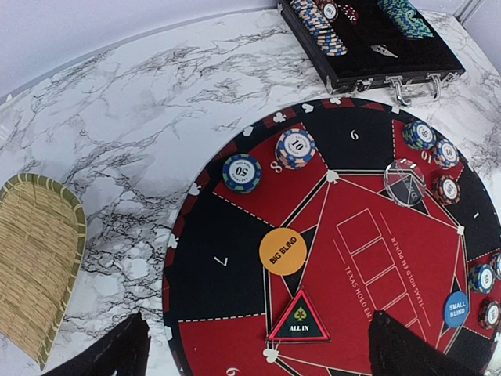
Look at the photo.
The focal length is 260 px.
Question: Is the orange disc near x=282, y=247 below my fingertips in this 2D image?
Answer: Nope

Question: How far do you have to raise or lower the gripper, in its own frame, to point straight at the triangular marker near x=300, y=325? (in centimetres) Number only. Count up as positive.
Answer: -13.4

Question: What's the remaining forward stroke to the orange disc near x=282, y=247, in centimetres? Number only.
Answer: 15.4

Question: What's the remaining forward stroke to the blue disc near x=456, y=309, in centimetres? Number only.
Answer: 10.2

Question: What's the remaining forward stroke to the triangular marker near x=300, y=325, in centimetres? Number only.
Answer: 10.2

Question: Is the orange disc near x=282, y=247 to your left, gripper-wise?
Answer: Nope

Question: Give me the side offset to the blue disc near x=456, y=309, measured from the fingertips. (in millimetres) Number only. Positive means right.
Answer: +257

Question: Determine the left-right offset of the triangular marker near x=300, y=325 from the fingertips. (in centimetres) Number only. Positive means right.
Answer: +4.4

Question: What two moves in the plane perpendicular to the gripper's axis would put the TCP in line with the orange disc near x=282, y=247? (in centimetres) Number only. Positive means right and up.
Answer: (+2.6, -7.2)

